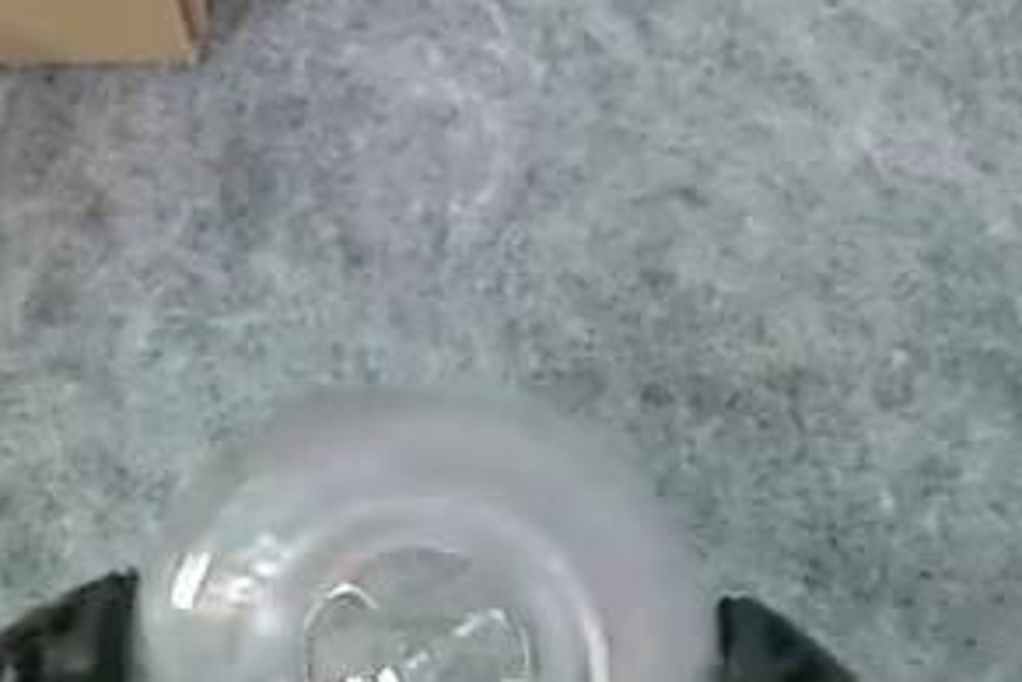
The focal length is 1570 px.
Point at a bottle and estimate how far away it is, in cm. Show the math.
Position in the image: (425, 662)
Edges: (138, 676), (712, 676)
Size in the image = 712 - 138 = 574 px
Actual size ≈ 4.5 cm
Distance from the camera = focal length × actual size / size in the image = 1570 × 4.5 / 574 = 12.3 cm
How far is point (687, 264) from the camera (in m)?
0.20
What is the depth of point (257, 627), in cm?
12.5
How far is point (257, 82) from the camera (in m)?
0.21
